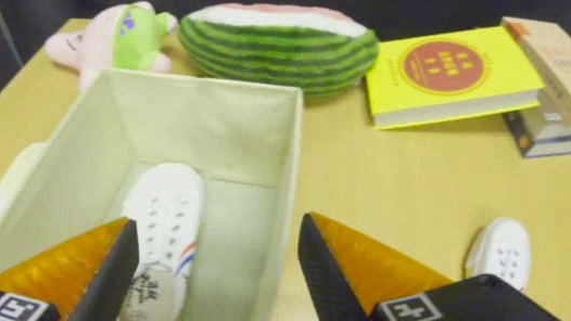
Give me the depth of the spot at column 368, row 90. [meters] 0.514 m.
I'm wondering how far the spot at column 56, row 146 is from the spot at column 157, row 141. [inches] 4.9 in.
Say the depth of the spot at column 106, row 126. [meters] 0.303 m.
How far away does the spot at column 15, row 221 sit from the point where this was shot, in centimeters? 19.5 cm.
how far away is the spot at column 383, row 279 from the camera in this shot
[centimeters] 10.9 cm.
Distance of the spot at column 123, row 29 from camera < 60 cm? Yes.
